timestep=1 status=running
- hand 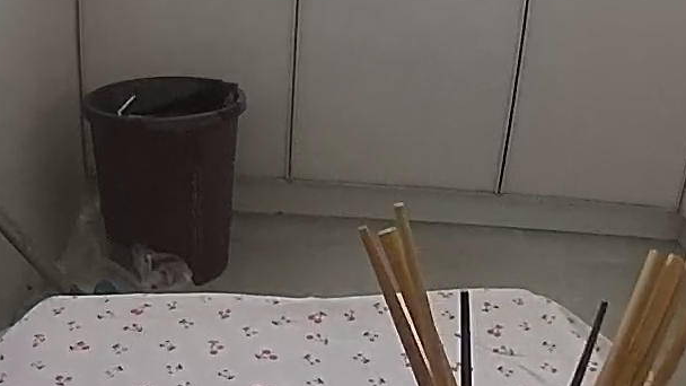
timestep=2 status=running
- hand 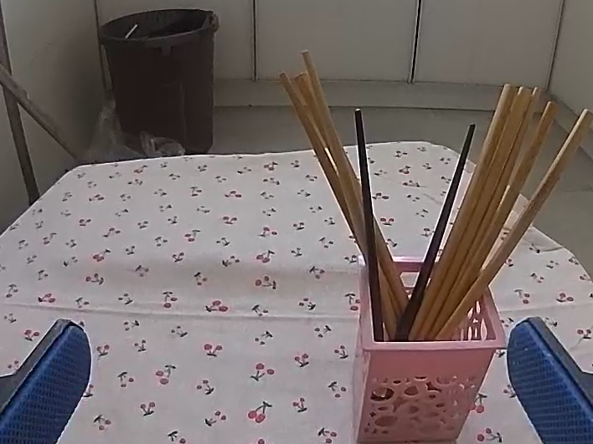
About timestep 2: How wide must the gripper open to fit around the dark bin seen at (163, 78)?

Looks like 21.4 centimetres.

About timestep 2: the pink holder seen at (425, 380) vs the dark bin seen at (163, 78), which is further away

The dark bin is the more distant one.

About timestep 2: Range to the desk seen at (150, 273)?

That's 43.3 centimetres.

